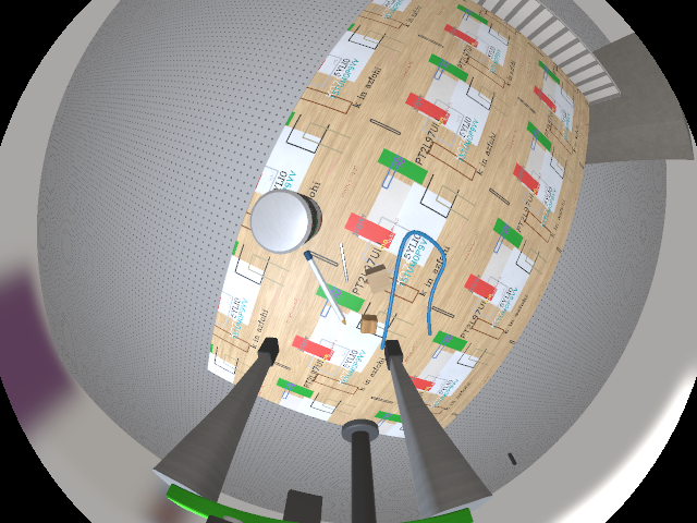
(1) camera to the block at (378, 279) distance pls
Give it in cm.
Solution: approximately 33.6 cm
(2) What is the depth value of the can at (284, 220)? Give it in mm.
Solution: approximately 240 mm
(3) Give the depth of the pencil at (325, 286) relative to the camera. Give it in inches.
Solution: approximately 14.2 in
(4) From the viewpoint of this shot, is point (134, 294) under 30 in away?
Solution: no
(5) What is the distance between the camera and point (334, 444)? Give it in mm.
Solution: approximately 1398 mm
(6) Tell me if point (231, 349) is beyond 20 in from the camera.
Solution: no
